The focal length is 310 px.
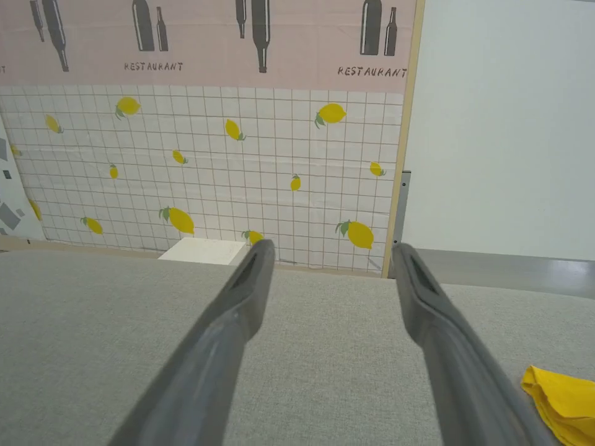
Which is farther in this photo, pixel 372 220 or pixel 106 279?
pixel 372 220

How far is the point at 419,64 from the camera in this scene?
85.8 centimetres

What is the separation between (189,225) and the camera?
1051 millimetres

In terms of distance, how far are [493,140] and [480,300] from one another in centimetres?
72.0

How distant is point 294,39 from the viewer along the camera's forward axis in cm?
76.9

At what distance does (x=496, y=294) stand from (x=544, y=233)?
81.2cm

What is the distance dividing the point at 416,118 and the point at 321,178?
358 millimetres

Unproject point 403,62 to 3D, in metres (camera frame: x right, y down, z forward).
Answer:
(0.266, -0.402, 0.742)

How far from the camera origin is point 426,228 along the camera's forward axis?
3.469ft

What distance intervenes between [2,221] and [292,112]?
4.047 ft

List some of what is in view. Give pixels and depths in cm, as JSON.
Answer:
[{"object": "plain white wall", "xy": [544, 123], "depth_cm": 85.2}]

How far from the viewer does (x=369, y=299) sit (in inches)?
15.55

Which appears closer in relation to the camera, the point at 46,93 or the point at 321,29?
the point at 321,29

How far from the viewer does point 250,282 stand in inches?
3.59

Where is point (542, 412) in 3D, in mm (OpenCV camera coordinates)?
(201, 157, 231)

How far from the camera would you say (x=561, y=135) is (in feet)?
2.808

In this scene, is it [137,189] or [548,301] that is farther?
[137,189]

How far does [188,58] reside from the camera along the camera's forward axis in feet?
2.742
